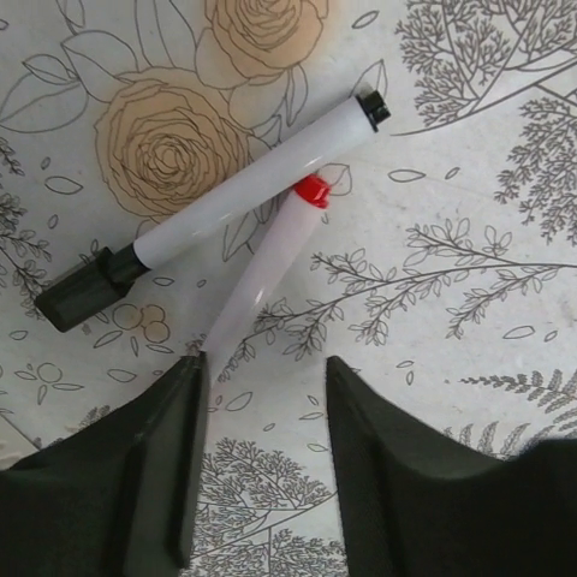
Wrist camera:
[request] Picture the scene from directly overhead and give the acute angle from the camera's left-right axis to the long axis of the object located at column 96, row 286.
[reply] 31 deg
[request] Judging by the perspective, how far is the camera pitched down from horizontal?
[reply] 62 deg
